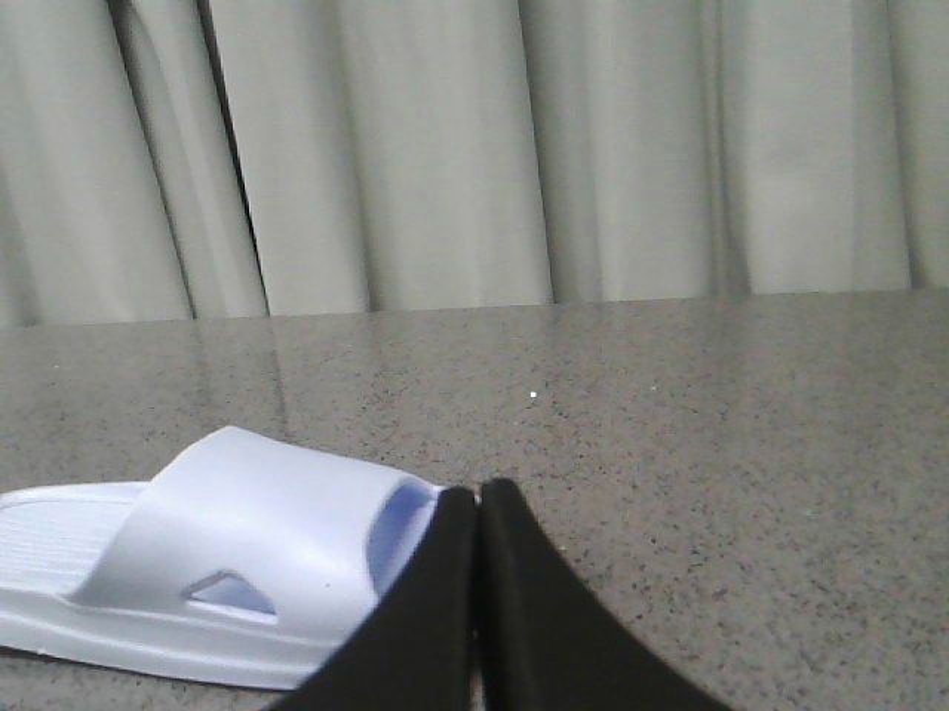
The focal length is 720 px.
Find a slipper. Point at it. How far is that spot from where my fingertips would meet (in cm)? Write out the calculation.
Where the fingertips would meet: pixel (484, 536), depth ≈ 11.7 cm
Slipper: pixel (232, 569), depth ≈ 23.1 cm
Ahead = object depth - fingertip depth = 23.1 - 11.7 = 11.4 cm
Right of the fingertips ≈ -7.9 cm
Down from the fingertips ≈ 4.1 cm
Straight-line distance = √(ahead² + right² + down²) = √(11.4² + (-7.9)² + 4.1²) = 14.5 cm
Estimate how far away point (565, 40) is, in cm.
59.0
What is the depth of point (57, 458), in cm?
41.8
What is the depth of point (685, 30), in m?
0.572
